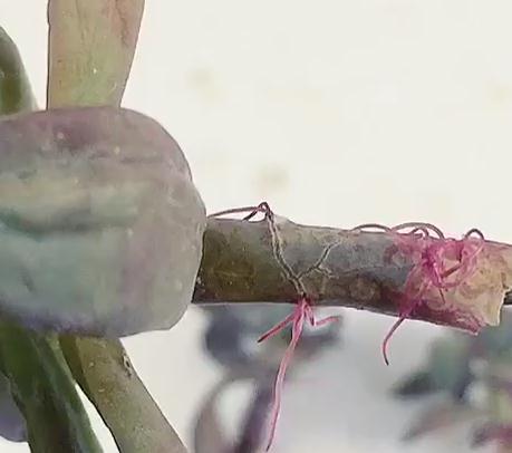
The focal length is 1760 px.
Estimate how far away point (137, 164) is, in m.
0.15
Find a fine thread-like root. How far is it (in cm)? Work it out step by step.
Pixel: (287, 358)
Endpoints: (267, 450), (306, 297)
Size in pixels = sqrt((306 - 267)^2 + (450 - 297)^2) = 158 px
Actual size: about 1.7 cm
Depth = focal length * actual size / size in pixels = 1760 * 1.7 / 158 = 18.9 cm
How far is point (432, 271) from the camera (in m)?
0.19
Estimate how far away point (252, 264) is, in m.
0.18
